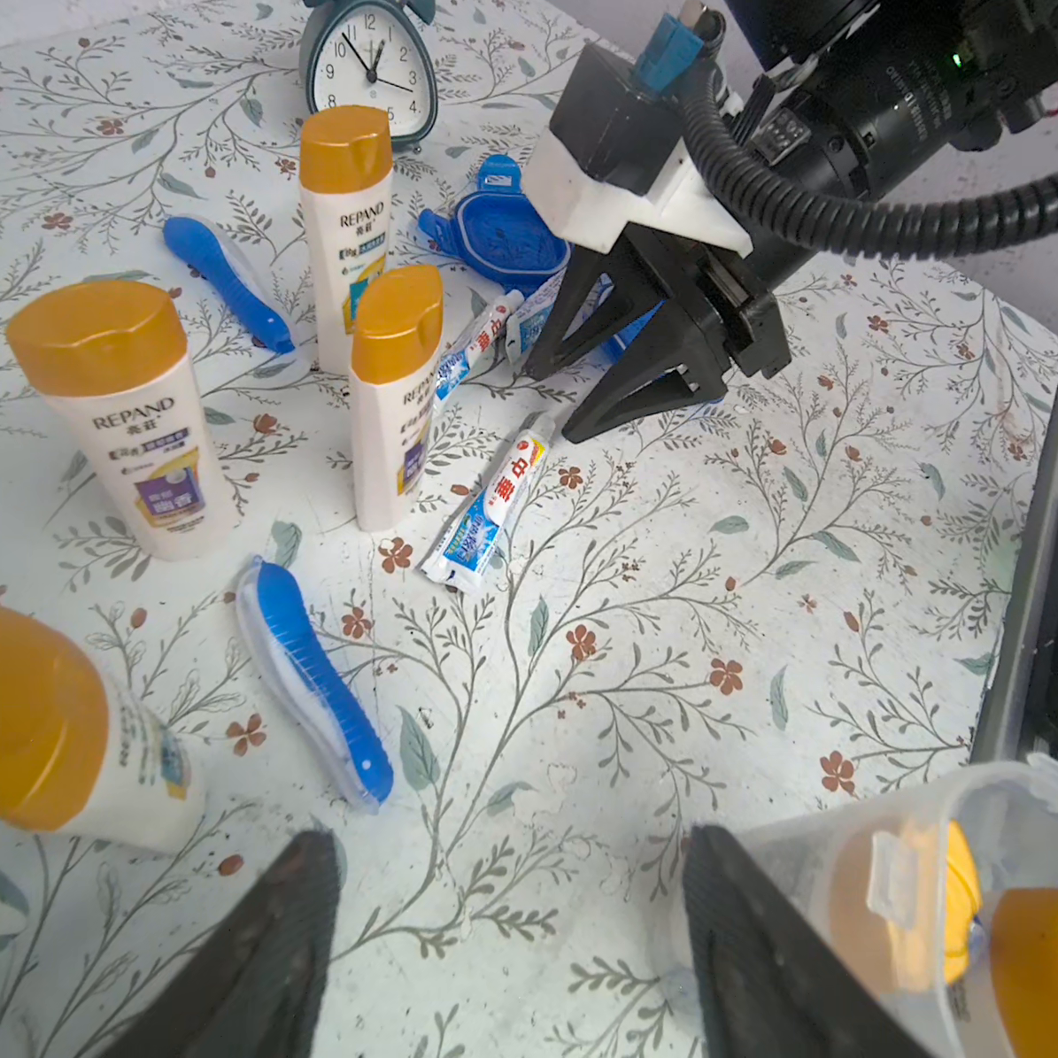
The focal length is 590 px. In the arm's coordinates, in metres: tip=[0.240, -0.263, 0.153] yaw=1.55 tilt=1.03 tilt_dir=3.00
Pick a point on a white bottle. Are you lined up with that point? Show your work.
White bottle: at (347, 134)
Going straight down, the gripper lands at: (445, 889)
Offset right in the picture ≈ -0.065 m
Offset up in the picture ≈ 0.235 m
Picture right, in the arm's axes = (cos(yaw), sin(yaw)) = (cos(1.55), sin(1.55)) = (0.021, 1.000)
Picture up, in the arm's axes = (-sin(yaw), cos(yaw)) = (-1.000, 0.021)
Move = offset right · picture right + offset up · picture up = -0.065 · (0.021, 1.000) + 0.235 · (-1.000, 0.021) = (-0.236, -0.060) m
New position = tip + move = (0.240, -0.263) + (-0.236, -0.060) = (0.004, -0.323) m
Distance to move = √((-0.236)² + (-0.060)²) = 0.244 m
Lined up (within 0.02 m)? 0.244 ≥ 0.02, so no
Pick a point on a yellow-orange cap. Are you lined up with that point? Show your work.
Yellow-orange cap: at (99, 336)
Going straight down, the gripper lands at: (445, 889)
Offset right in the picture ≈ -0.114 m
Offset up in the picture ≈ 0.121 m
Picture right, in the arm's axes = (cos(yaw), sin(yaw)) = (cos(1.55), sin(1.55)) = (0.021, 1.000)
Picture up, in the arm's axes = (-sin(yaw), cos(yaw)) = (-1.000, 0.021)
Move = offset right · picture right + offset up · picture up = -0.114 · (0.021, 1.000) + 0.121 · (-1.000, 0.021) = (-0.123, -0.111) m
New position = tip + move = (0.240, -0.263) + (-0.123, -0.111) = (0.117, -0.374) m
Distance to move = √((-0.123)² + (-0.111)²) = 0.166 m
Lined up (within 0.02 m)? 0.166 ≥ 0.02, so no
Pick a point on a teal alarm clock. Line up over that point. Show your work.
Teal alarm clock: at (365, 52)
Going straight down, the gripper lands at: (445, 889)
Offset right in the picture ≈ -0.086 m
Offset up in the picture ≈ 0.425 m
Picture right, in the arm's axes = (cos(yaw), sin(yaw)) = (cos(1.55), sin(1.55)) = (0.021, 1.000)
Picture up, in the arm's axes = (-sin(yaw), cos(yaw)) = (-1.000, 0.021)
Move = offset right · picture right + offset up · picture up = -0.086 · (0.021, 1.000) + 0.425 · (-1.000, 0.021) = (-0.427, -0.077) m
New position = tip + move = (0.240, -0.263) + (-0.427, -0.077) = (-0.187, -0.340) m
Distance to move = √((-0.427)² + (-0.077)²) = 0.434 m
Lined up already (within 0.02 m)? 0.434 ≥ 0.02, so no
